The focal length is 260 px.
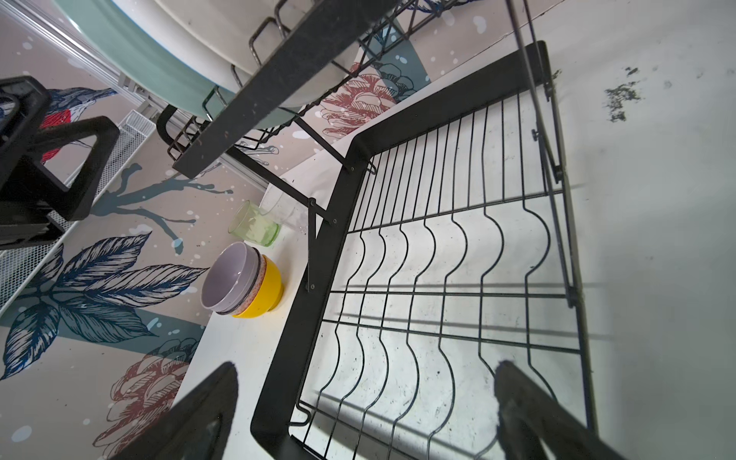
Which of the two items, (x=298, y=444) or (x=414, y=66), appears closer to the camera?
(x=298, y=444)

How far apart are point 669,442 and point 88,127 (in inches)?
17.17

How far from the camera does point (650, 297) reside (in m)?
0.179

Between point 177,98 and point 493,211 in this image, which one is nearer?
point 177,98

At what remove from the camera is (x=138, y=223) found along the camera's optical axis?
0.647 meters

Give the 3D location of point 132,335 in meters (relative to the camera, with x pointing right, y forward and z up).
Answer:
(-0.548, 0.602, -0.240)

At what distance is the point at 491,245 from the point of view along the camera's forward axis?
0.258 meters

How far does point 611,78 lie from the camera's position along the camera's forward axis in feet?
0.890

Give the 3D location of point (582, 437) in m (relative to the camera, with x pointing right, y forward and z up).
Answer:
(0.051, 0.060, -0.046)

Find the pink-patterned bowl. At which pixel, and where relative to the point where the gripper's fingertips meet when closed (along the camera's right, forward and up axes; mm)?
(260, 274), offset (-178, 340, -26)

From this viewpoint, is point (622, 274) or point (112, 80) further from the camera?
point (112, 80)

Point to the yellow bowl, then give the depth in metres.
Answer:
[266,296], 0.450 metres

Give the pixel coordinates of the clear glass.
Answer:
(281,207)

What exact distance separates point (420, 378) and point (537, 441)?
0.187m

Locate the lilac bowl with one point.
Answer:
(231, 279)

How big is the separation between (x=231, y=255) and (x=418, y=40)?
0.510 meters

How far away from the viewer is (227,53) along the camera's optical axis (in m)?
0.152

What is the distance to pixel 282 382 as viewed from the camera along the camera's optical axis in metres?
0.297

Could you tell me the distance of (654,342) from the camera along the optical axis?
0.168 m

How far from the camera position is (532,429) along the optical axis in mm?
72

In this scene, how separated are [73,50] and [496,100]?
91.8 centimetres
